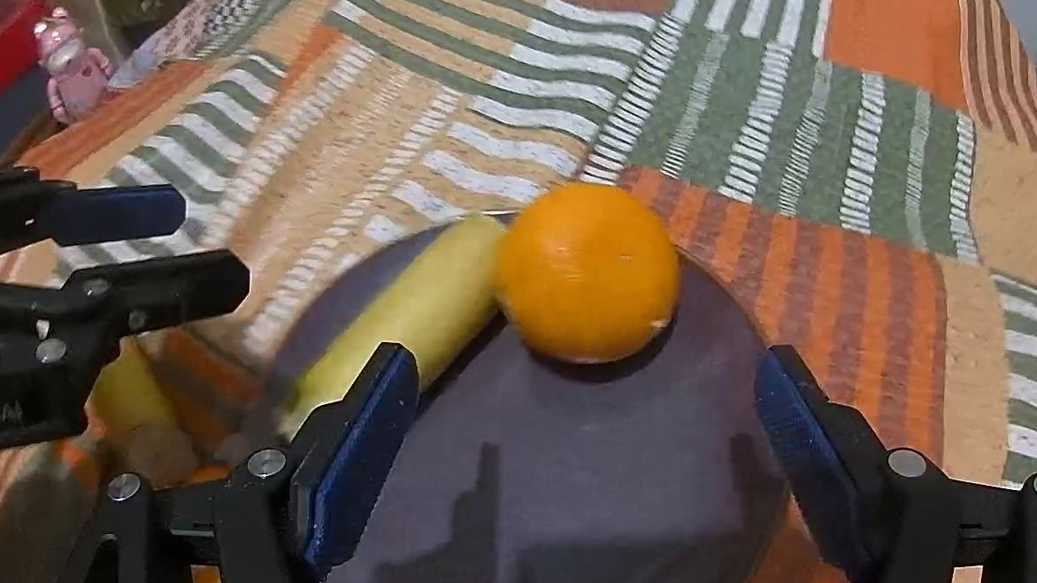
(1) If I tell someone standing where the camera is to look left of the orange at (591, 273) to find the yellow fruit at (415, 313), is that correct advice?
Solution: Yes.
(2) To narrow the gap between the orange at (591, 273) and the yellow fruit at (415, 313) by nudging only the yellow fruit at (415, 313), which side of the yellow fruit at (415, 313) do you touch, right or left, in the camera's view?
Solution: Left.
